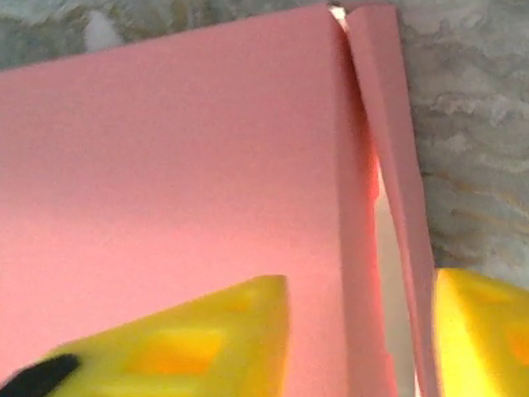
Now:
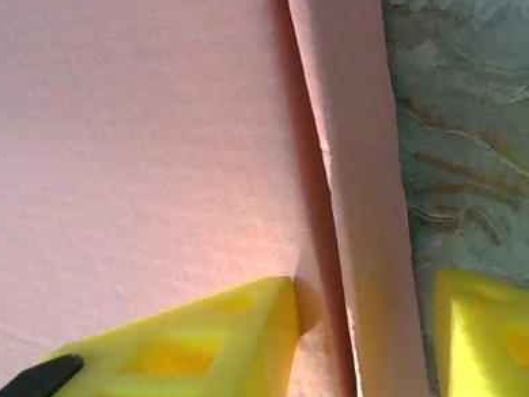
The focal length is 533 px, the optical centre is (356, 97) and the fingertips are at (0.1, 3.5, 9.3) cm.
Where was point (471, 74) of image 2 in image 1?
[490, 154]
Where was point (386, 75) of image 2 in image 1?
[415, 157]
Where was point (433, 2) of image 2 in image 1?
[461, 108]
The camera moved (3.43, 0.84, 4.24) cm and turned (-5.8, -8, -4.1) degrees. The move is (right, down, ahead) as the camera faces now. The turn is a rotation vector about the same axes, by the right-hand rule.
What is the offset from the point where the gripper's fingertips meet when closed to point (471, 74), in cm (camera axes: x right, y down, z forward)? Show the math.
Match in image 1: (490, 154)
Lens distortion: small
Without the rotation = (490, 154) rotated by (5.8, 8, 4.1) degrees = (569, 114)
Parallax in x = 569 - 471 = 98 px
Pixels from centre = 569 - 356 = 213 px
Depth = (focal length * move right - pixels from centre * move ahead) / parallax = (533 * 3.43 - 213 * 4.24) / 98 = (1828.19 - 903.12) / 98 = 925.07 / 98 = 9.4 cm
Right of the camera = (x - centre x) * depth / focal length = (471 - 356) * 9.4 / 533 = 2.0 cm
Down from the camera = (y - centre y) * depth / focal length = (74 - 97) * 9.4 / 533 = -0.4 cm
From the fingertips = (right, down, depth) - fingertips = (2.0, -0.4, 9.4) - (0.1, 3.5, 9.3) = (1.9, -3.9, 0.1) cm
Between the fingers? no
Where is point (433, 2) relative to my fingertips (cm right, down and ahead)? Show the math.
Match in image 1: (461, 108)
Lens distortion: small
Without the rotation = (461, 108) rotated by (5.8, 8, 4.1) degrees = (542, 64)
Parallax in x = 542 - 433 = 109 px
Pixels from centre = 542 - 356 = 186 px
Depth = (focal length * move right - pixels from centre * move ahead) / parallax = (533 * 3.43 - 186 * 4.24) / 109 = (1828.19 - 788.64) / 109 = 1039.55 / 109 = 9.5 cm
Right of the camera = (x - centre x) * depth / focal length = (433 - 356) * 9.5 / 533 = 1.4 cm
Down from the camera = (y - centre y) * depth / focal length = (2 - 97) * 9.5 / 533 = -1.7 cm
From the fingertips = (right, down, depth) - fingertips = (1.4, -1.7, 9.5) - (0.1, 3.5, 9.3) = (1.3, -5.2, 0.2) cm
Between the fingers? no
